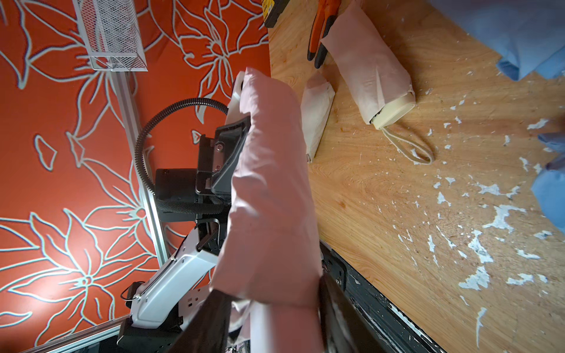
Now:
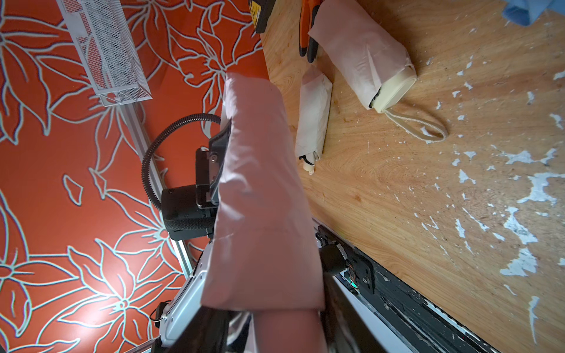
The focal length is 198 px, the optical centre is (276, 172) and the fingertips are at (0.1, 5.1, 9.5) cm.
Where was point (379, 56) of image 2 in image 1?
[386, 78]
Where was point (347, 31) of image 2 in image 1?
[359, 48]
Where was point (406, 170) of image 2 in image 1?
[392, 185]
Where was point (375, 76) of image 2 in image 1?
[380, 96]
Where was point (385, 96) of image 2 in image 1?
[385, 115]
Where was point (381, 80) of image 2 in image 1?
[385, 101]
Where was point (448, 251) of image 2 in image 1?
[418, 262]
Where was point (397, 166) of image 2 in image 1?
[384, 181]
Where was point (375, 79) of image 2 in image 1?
[380, 98]
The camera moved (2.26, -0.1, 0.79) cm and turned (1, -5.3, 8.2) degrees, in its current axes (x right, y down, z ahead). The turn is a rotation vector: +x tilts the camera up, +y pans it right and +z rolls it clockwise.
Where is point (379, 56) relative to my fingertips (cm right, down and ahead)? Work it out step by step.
Same point in image 1: (386, 78)
Lens distortion: small
Corrected for the turn = (386, 78) rotated by (-1, 5.3, -8.2) degrees = (395, 61)
Parallax in x = 395 − 379 = 16 px
Pixels from centre = 395 − 276 = 119 px
Depth = (focal length × move right − pixels from centre × move ahead) ÷ parallax = (198 × 2.26 − 119 × 0.79) ÷ 16 = (447.48 − 94.01) ÷ 16 = 353.47 ÷ 16 = 22.1 cm
Right of the camera ≈ 11.5 cm
Down from the camera ≈ -12.1 cm
From the fingertips = (right, down, depth) − fingertips = (11.5, -12.1, 22.1) − (0.1, 5.1, 9.5) = (11.4, -17.2, 12.6) cm
Between the fingers? no
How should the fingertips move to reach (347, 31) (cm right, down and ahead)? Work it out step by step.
Same point in image 1: (359, 48)
Lens distortion: small, but non-square pixels can throw off triangulation
Estimated depth ≈ 23.9 cm
Right of the camera ≈ 8.6 cm
Down from the camera ≈ -15.8 cm
From the fingertips = (right, down, depth) − fingertips = (8.6, -15.8, 23.9) − (0.1, 5.1, 9.5) = (8.5, -20.9, 14.4) cm
Between the fingers? no
